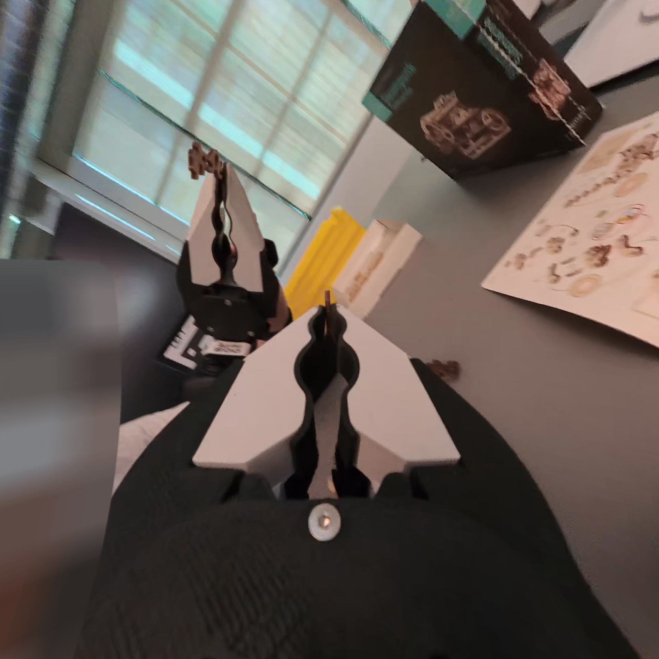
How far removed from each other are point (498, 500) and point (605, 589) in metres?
0.12

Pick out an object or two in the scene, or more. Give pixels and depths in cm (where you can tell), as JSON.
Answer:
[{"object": "grey table", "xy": [499, 392], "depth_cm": 18.9}, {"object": "printed instruction sheet", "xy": [588, 228], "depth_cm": 17.8}, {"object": "white box", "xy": [378, 260]}, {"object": "dark model-kit box", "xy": [481, 100], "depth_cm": 23.8}]

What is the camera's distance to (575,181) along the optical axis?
0.708ft

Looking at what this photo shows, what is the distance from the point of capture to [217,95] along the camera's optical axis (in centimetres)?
239.9

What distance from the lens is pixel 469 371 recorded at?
22.0 centimetres

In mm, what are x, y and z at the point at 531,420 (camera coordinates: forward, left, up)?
(163, -119, -54)

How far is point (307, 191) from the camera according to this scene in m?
2.76

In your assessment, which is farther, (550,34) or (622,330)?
(550,34)

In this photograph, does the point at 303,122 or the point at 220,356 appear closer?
the point at 220,356

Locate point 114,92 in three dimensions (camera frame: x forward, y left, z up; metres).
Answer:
(2.322, 1.803, 1.988)

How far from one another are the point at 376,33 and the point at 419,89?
308.0 cm

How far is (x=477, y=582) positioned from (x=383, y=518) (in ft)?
0.05

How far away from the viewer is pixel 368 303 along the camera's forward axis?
0.44 m

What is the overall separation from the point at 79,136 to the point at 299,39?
81.39 inches

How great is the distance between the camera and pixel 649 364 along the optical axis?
0.13 metres

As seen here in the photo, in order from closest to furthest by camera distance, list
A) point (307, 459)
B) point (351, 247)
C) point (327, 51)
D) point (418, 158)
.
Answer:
1. point (307, 459)
2. point (351, 247)
3. point (418, 158)
4. point (327, 51)

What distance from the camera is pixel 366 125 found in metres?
2.58

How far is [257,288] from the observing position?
25.0cm
